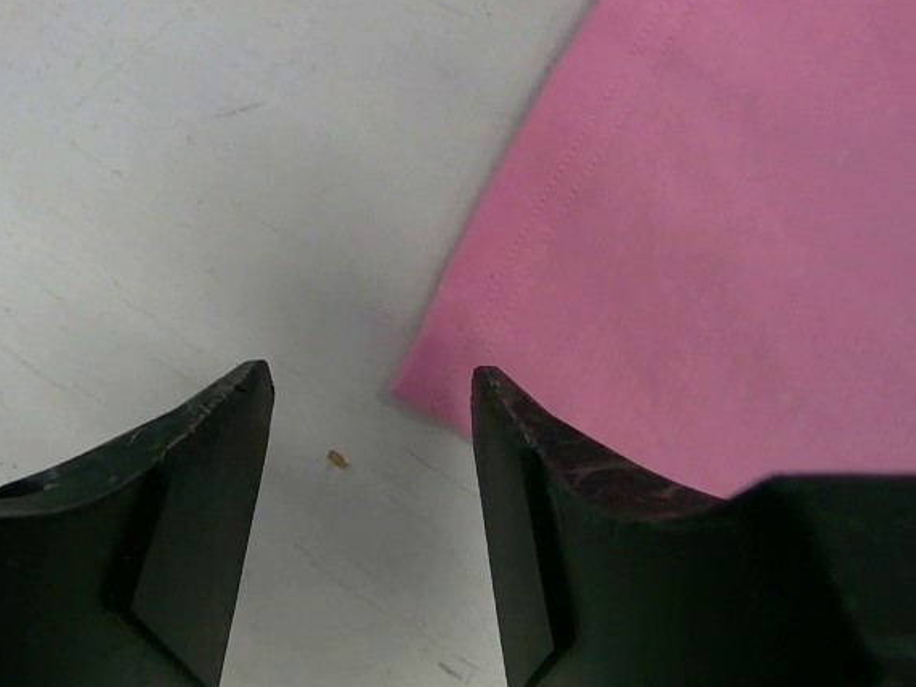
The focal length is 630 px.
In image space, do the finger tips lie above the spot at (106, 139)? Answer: no
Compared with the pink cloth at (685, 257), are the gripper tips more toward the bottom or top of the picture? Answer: bottom
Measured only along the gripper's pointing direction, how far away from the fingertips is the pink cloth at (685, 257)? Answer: approx. 37 mm
